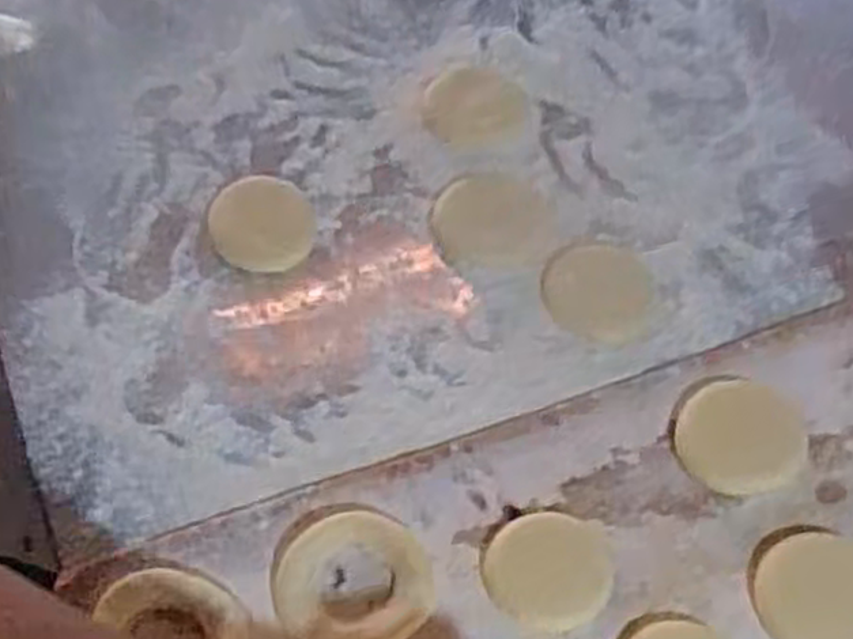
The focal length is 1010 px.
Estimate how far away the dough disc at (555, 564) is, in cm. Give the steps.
Edges: (480, 571), (614, 571)
Real size ≈ 6.5 cm
Size in the image = 614 - 480 = 134 px
Distance = focal length × real size / size in the image = 1010 × 6.5 / 134 = 49.0 cm
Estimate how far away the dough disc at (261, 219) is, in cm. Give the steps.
Edges: (206, 224), (316, 224)
Real size ≈ 6.3 cm
Size in the image = 316 - 206 = 110 px
Distance = focal length × real size / size in the image = 1010 × 6.3 / 110 = 57.8 cm
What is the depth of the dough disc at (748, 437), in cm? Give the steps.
Edges: (670, 437), (808, 437)
Real size ≈ 7.1 cm
Size in the image = 808 - 670 = 138 px
Distance = focal length × real size / size in the image = 1010 × 7.1 / 138 = 52.0 cm
